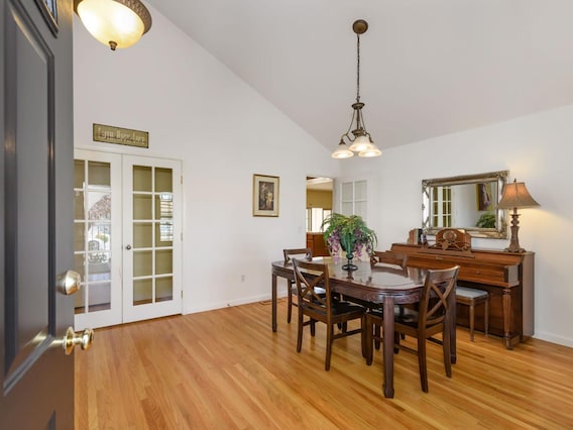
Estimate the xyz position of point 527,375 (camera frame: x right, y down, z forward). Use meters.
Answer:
(1.92, 1.29, 2.43)

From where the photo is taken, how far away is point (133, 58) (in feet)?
11.9

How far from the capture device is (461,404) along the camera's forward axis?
6.72 feet

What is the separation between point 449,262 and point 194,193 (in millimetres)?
3203

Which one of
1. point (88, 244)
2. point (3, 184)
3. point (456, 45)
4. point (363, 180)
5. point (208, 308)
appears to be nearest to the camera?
point (3, 184)

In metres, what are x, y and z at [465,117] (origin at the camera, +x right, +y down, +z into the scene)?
(2.10, -1.14, 3.57)

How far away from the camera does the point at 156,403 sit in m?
2.10

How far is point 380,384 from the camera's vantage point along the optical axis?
7.55ft

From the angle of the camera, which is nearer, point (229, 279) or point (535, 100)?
point (535, 100)

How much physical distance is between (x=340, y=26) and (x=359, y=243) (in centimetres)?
217

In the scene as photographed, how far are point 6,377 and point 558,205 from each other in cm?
407

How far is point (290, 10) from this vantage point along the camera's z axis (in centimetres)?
308

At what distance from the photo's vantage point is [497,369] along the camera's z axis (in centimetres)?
251

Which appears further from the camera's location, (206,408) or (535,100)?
(535,100)

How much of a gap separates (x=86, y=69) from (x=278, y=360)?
142 inches

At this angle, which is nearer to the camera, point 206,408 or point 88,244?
point 206,408

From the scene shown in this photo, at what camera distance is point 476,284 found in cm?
336

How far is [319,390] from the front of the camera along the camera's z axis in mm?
2230

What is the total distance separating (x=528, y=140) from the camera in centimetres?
323

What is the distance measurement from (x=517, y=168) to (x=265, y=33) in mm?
3159

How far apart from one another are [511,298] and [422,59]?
2547 millimetres

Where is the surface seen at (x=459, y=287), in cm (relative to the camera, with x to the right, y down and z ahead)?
(194, 81, 341)

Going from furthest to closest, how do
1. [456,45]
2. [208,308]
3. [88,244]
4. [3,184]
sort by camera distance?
1. [208,308]
2. [88,244]
3. [456,45]
4. [3,184]
